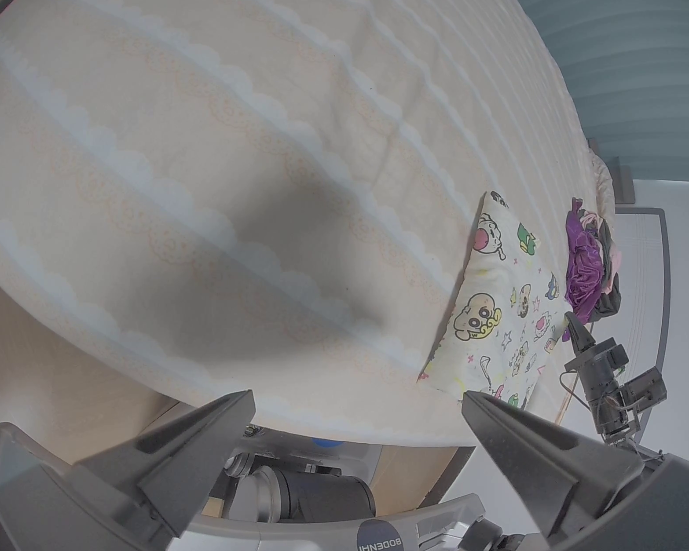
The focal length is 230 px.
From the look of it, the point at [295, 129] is 0.124 meters from the camera.
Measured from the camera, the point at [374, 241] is 0.155 meters away.
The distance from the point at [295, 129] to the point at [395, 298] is 0.133 meters.
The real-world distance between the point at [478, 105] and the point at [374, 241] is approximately 0.235 meters.
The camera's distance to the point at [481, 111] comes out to 0.212 meters.
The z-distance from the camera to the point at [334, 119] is 0.135 meters.
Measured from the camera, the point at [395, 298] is 0.167 meters away.
